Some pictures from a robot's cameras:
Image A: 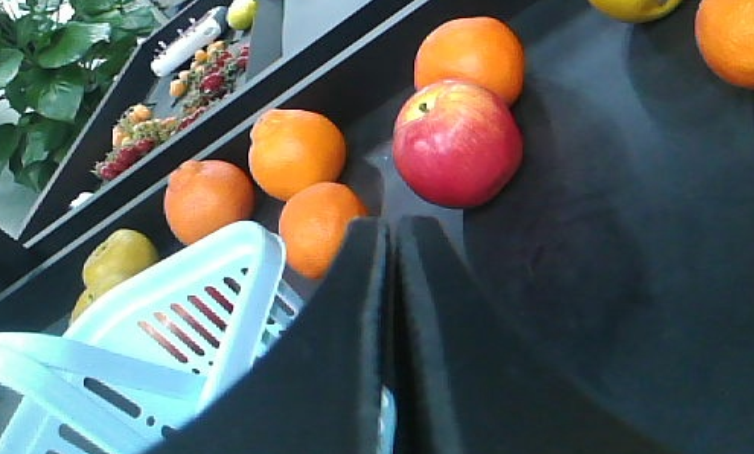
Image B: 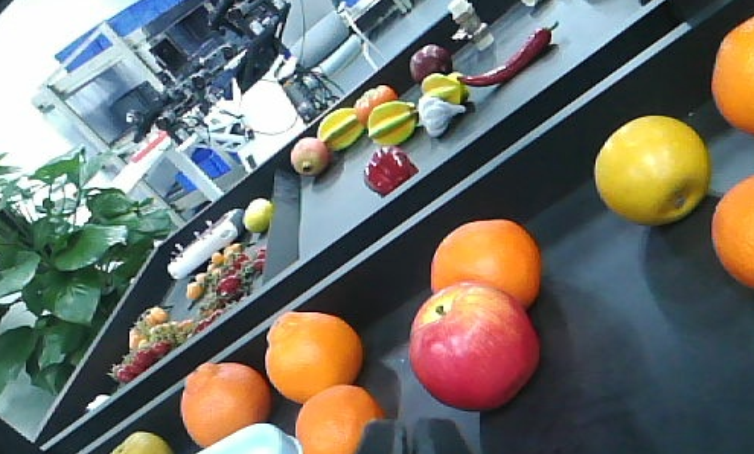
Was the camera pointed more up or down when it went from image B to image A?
down
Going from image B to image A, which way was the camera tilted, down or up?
down
